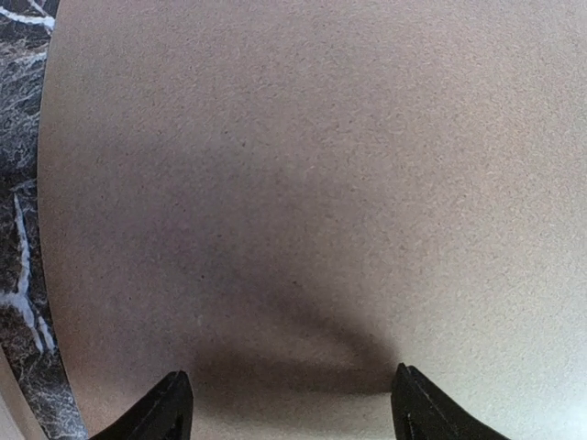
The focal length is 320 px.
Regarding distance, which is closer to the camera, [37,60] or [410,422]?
[410,422]

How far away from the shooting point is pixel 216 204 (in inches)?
4.00

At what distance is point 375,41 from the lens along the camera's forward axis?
10.0 cm

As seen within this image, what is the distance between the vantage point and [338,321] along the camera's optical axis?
0.10 m

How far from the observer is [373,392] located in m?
0.10

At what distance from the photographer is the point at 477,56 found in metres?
0.10

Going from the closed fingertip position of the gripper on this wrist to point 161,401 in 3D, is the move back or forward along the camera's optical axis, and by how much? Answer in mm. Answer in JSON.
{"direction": "back", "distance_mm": 22}

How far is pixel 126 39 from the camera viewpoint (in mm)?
106

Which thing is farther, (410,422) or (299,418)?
(299,418)

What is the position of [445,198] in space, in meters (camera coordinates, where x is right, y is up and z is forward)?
(0.054, 0.008, 0.097)

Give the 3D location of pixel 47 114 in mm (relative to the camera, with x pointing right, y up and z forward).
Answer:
(-109, 49, 110)

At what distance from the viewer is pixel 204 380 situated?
100 millimetres

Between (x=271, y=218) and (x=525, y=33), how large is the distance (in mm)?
142

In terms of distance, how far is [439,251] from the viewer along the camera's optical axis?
96 millimetres

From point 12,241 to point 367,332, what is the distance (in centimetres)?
14.9

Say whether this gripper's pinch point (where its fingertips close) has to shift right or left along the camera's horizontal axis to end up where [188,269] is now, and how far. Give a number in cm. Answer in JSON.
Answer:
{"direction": "left", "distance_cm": 3.5}

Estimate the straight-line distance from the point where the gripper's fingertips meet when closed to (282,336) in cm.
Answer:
1.8

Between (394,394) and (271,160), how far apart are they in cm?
8.8

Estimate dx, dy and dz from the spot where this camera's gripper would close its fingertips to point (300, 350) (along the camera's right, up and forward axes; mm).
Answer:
(2, 11, 6)

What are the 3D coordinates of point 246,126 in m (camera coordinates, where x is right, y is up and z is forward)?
(-0.013, 0.032, 0.102)

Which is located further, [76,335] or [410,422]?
[76,335]

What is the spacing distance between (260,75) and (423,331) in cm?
10.5

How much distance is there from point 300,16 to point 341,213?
0.249 feet

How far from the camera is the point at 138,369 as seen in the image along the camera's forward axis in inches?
3.97

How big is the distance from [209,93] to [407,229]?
8.2cm
